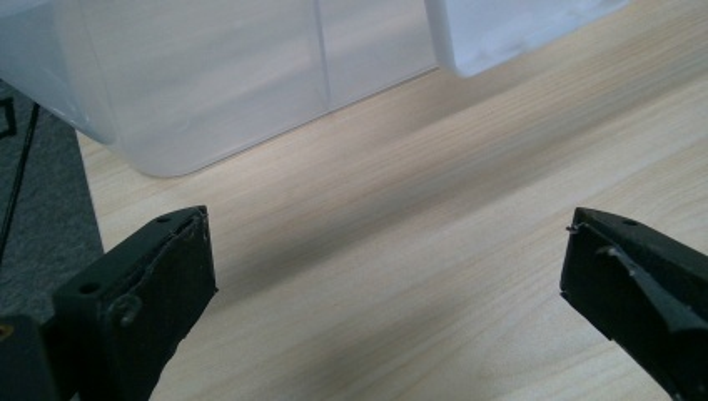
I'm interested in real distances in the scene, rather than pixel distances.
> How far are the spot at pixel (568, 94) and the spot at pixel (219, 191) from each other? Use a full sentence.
The distance of the spot at pixel (568, 94) from the spot at pixel (219, 191) is about 0.166 metres.
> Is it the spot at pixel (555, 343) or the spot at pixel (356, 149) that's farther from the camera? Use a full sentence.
Measured from the camera, the farther of the spot at pixel (555, 343) and the spot at pixel (356, 149) is the spot at pixel (356, 149).
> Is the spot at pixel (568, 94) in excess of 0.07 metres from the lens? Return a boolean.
true
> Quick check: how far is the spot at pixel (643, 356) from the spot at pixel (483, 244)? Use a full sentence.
The distance of the spot at pixel (643, 356) from the spot at pixel (483, 244) is about 0.079 metres.
